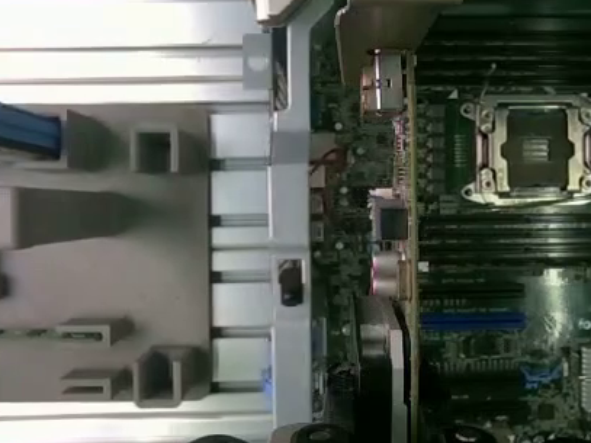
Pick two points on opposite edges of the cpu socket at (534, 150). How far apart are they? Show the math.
Physical size: about 7.5 cm
Edge pixels: (534, 96), (534, 205)
Size in pixels = 205 - 96 = 109 px
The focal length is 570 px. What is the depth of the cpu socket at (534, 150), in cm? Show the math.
Distance = focal length * physical size / size in pixels = 570 * 7.5 / 109 = 39.2 cm
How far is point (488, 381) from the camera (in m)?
0.399
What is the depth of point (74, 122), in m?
0.372
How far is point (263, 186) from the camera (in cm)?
41.0
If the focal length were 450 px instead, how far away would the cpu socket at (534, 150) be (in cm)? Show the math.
Distance = focal length * physical size / size in pixels = 450 * 7.5 / 109 = 31.0 cm
